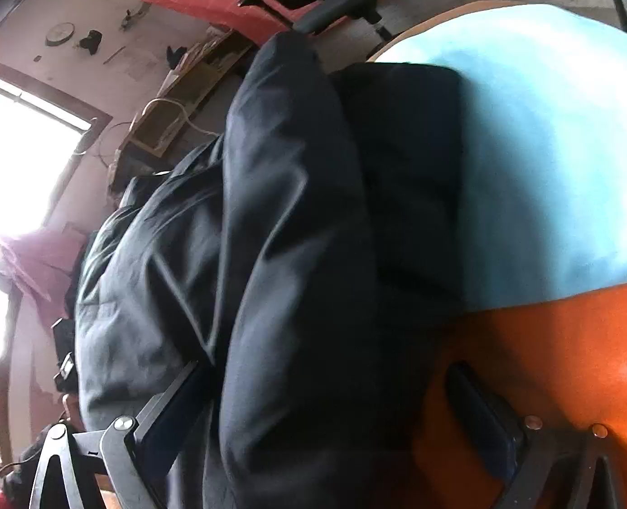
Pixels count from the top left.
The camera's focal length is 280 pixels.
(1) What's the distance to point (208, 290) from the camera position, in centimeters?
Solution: Somewhere near 10.9 cm.
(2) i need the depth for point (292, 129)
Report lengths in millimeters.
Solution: The depth is 90 mm.
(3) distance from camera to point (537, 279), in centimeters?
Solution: That's 7.5 cm.
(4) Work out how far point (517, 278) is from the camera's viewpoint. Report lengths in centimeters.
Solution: Somewhere near 8.2 cm.
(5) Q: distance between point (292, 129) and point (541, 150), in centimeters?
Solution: It comes to 9.7 cm.
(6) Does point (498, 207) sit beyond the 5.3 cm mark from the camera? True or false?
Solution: True.
